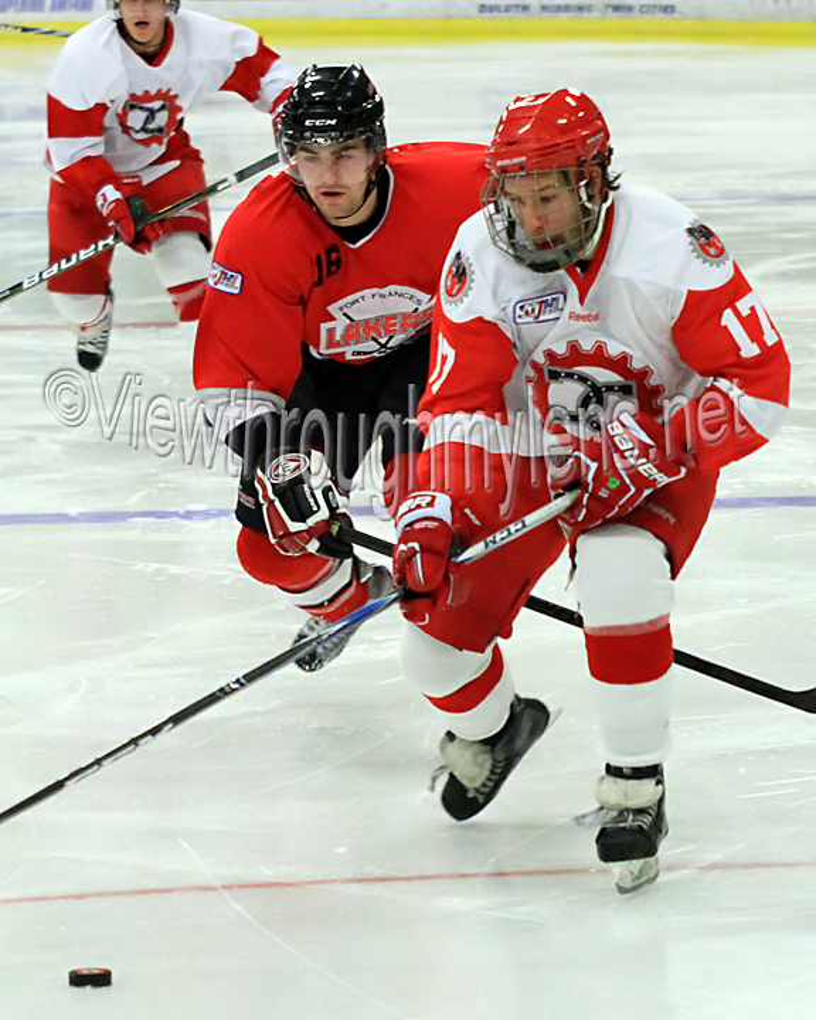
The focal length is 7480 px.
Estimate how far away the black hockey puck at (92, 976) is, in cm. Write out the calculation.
Edge pixels: (68, 977), (112, 977)
Real size ≈ 8.3 cm
Size in the image = 112 − 68 = 44 px
Depth = focal length × real size ÷ size in the image = 7480 × 8.3 ÷ 44 = 1411.0 cm
